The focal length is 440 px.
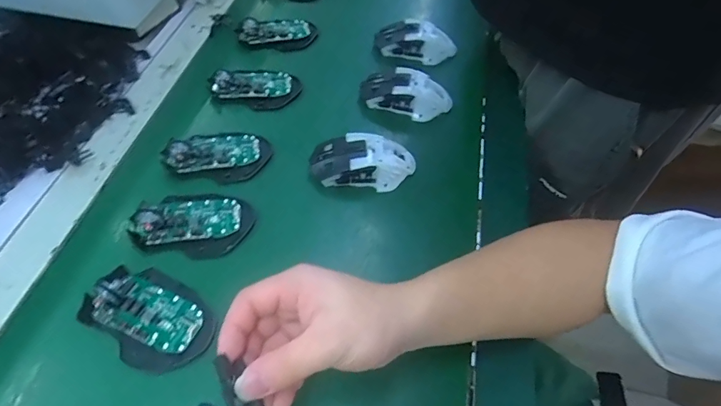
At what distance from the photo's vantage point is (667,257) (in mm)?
316

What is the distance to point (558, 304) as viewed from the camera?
35.3 centimetres

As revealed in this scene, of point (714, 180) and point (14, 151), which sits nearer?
point (14, 151)

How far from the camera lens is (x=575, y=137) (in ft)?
1.677

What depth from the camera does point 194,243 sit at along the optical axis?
426 mm

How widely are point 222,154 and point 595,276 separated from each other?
38.8cm

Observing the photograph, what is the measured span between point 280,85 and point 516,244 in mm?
357

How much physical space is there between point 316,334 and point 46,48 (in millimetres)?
523

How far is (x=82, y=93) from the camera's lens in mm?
532

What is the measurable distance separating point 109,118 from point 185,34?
0.184 meters

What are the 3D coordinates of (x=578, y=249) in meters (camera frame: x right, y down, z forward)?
(0.181, 0.039, 0.361)

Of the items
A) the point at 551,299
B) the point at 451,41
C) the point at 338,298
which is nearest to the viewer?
the point at 338,298

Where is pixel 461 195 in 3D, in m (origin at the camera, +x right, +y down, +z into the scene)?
(0.142, -0.011, 0.614)

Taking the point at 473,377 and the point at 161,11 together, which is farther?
the point at 161,11

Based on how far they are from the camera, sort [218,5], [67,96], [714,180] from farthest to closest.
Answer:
[714,180] > [218,5] > [67,96]

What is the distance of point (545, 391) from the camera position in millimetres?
485

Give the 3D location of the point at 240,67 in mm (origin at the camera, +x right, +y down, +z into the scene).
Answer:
(-162, -183, 589)

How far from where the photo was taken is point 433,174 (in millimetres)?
599

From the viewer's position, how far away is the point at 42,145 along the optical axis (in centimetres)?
48.9

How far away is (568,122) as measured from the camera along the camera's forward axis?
504 mm

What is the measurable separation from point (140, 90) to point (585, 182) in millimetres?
573

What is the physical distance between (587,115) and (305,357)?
41.0 centimetres

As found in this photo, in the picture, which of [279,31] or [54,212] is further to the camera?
[279,31]
